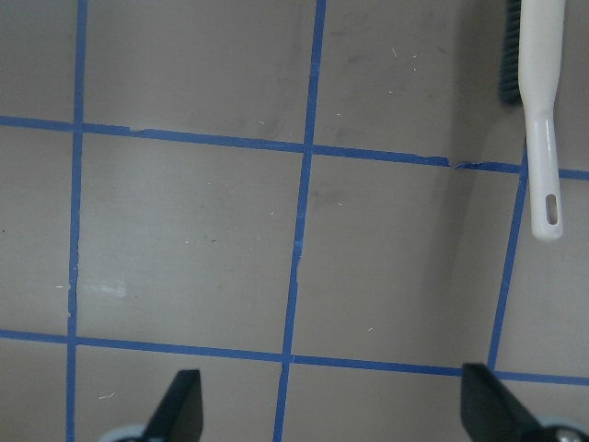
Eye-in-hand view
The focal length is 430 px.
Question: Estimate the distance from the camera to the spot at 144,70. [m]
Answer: 0.441 m

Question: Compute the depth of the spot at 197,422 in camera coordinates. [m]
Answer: 0.141 m

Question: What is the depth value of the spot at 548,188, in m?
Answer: 0.383 m

